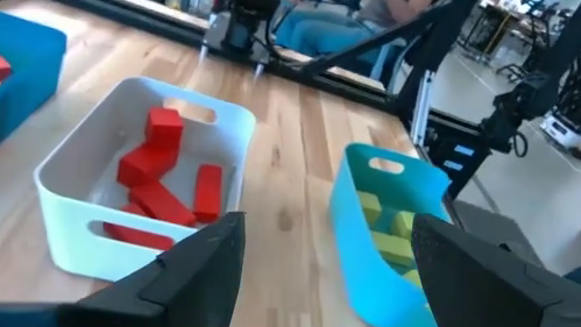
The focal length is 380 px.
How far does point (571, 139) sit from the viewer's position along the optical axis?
148.30 inches

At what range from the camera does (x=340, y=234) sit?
15.33 inches

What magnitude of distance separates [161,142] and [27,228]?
0.132 m

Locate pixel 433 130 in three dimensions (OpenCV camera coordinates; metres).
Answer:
(0.311, -0.071, 0.808)

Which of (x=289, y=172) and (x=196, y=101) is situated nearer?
(x=196, y=101)

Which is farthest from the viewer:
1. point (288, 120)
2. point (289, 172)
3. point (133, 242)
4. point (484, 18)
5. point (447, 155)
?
point (484, 18)

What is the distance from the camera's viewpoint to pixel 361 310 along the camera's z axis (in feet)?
1.075

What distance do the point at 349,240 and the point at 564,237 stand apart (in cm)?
288.9

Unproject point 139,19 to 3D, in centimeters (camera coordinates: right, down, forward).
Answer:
(-27.1, -25.8, 68.1)

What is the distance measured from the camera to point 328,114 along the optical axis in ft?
2.207

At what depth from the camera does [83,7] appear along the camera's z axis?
667 millimetres

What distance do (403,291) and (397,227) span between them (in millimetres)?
156

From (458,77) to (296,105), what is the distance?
3.642 metres

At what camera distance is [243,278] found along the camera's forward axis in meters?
0.330

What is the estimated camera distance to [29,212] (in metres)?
0.311

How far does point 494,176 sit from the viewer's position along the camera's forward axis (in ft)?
9.456

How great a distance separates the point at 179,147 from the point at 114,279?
0.151 m

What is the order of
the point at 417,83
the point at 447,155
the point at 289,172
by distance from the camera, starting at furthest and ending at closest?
the point at 447,155, the point at 417,83, the point at 289,172

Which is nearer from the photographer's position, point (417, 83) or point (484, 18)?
point (417, 83)

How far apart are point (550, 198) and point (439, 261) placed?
3553 mm

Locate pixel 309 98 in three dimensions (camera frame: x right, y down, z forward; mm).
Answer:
(35, -121, 702)

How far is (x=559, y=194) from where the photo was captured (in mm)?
3069

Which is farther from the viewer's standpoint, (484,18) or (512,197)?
(484,18)
